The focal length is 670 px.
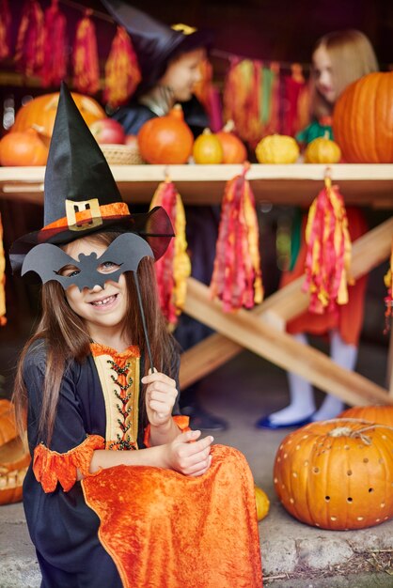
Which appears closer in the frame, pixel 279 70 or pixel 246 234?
pixel 246 234

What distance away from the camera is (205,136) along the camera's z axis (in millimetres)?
2570

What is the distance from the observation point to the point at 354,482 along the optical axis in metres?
2.17

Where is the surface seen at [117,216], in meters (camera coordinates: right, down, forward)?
(-0.21, -0.20, 1.73)

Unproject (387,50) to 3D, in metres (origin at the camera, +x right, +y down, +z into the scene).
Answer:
(1.72, -2.19, 5.99)

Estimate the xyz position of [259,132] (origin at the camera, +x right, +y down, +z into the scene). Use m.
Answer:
(0.52, -1.32, 5.44)

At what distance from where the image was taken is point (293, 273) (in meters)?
3.32

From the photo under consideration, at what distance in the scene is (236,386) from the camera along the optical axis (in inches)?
167

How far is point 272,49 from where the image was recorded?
634cm

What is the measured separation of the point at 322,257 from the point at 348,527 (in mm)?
974

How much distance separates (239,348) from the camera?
3.15 meters

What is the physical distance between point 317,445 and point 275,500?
0.35 metres

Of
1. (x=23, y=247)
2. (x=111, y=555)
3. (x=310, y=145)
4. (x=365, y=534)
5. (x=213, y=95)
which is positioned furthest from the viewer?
(x=213, y=95)

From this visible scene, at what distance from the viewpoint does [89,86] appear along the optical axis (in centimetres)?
490

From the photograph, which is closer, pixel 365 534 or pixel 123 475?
pixel 123 475

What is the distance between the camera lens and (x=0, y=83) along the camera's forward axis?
21.2ft

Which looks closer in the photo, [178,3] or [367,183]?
[367,183]

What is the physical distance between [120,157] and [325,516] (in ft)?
4.87

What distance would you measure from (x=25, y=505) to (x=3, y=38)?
3.78 meters

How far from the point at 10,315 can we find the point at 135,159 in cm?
361

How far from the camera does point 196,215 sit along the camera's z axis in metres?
3.49

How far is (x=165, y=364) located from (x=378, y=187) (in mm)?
1303

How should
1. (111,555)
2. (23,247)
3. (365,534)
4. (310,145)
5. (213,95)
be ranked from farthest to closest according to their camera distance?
(213,95), (310,145), (365,534), (23,247), (111,555)
